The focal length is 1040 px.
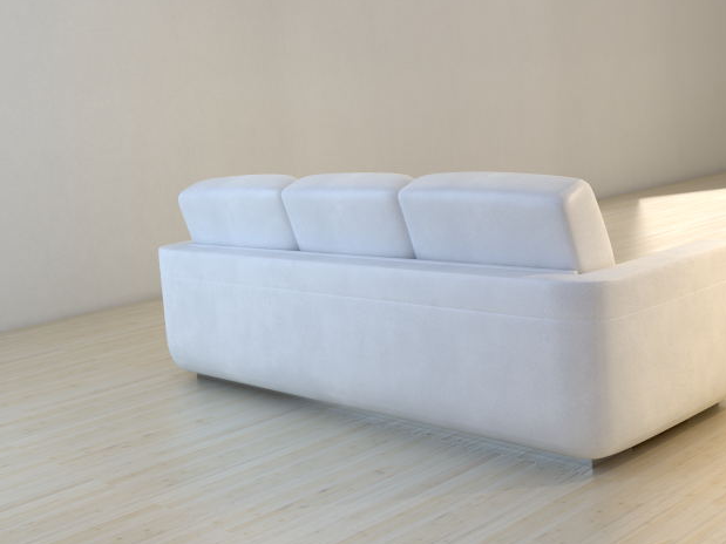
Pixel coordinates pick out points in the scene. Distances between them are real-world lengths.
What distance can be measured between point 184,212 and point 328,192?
35.0 inches

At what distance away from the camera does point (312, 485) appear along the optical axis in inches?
122

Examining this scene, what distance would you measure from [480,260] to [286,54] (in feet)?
13.6

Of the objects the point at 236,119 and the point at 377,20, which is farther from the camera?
the point at 377,20

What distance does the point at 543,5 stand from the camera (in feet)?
30.1

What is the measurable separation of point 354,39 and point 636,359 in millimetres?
4975

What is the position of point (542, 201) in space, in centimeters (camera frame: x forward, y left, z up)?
(302, -51, 20)

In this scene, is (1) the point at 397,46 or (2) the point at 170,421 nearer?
(2) the point at 170,421

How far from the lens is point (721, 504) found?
2.80 m

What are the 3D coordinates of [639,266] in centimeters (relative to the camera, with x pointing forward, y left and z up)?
(306, -79, 2)

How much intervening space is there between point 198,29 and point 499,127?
3.19 metres

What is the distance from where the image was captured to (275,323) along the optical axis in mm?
3830

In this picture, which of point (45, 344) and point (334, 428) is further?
point (45, 344)

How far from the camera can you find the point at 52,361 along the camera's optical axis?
4.89 meters

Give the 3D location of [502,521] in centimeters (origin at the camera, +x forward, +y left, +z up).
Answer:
(277, -36, -65)

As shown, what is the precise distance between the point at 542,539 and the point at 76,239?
404cm

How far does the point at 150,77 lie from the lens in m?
6.28

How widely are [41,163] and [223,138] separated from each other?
4.36 feet

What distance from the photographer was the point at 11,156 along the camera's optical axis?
18.5ft

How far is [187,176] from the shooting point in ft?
21.4

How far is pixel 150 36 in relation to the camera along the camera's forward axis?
20.5ft

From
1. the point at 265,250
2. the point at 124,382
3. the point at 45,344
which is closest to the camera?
the point at 265,250

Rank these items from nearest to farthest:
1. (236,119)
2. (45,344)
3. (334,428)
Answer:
(334,428), (45,344), (236,119)
